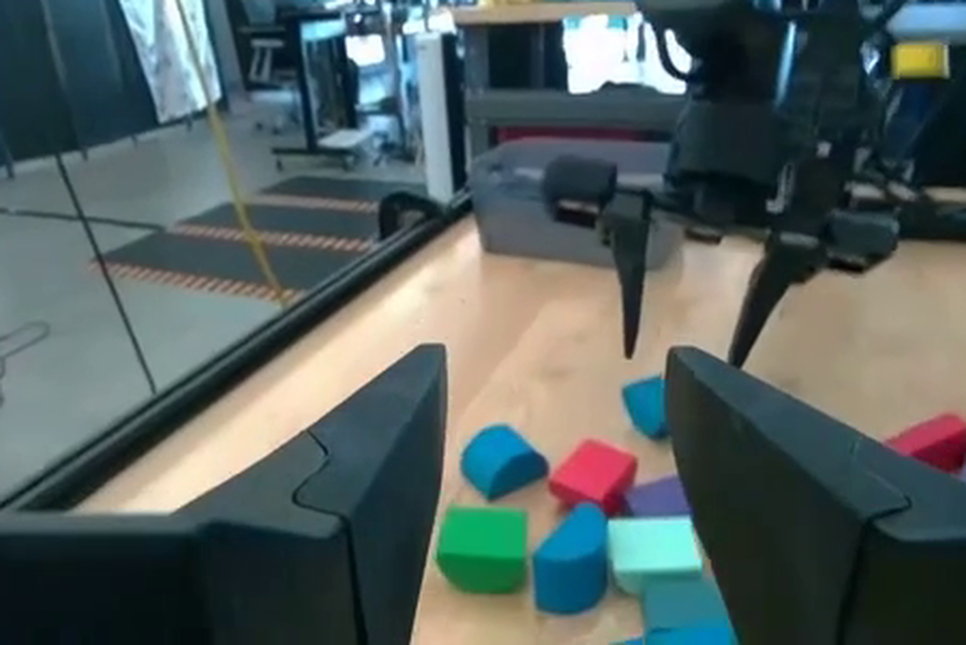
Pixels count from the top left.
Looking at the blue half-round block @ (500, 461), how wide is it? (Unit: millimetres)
35 mm
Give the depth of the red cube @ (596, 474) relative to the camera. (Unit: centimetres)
33.3 cm
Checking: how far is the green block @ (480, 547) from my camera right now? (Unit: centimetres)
29.4 cm
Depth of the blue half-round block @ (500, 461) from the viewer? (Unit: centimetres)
34.9 cm
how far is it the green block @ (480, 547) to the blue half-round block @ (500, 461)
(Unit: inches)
2.4 in
